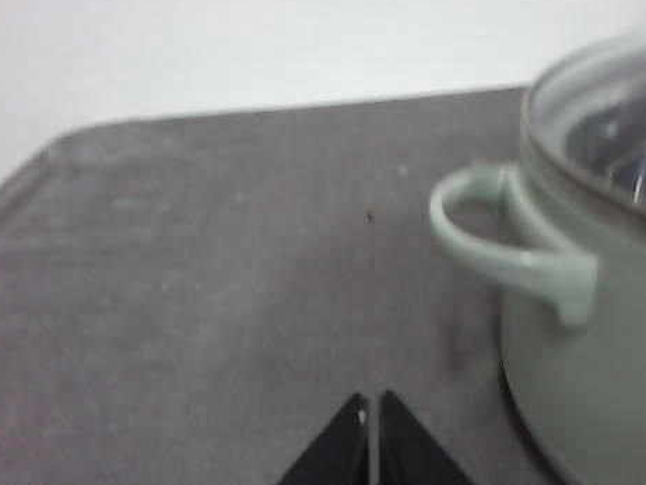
Between pixel <44, 294> and pixel <109, 355>, the one closer to the camera is pixel <109, 355>.
In the depth comparison of pixel <109, 87> and pixel <348, 373>, the closer one is pixel <348, 373>.
From the lens, pixel <316, 31> is about 704 mm away.
The photo places pixel <410, 88> at a depth of 727 mm.
The depth of pixel <539, 266> is 179 mm.
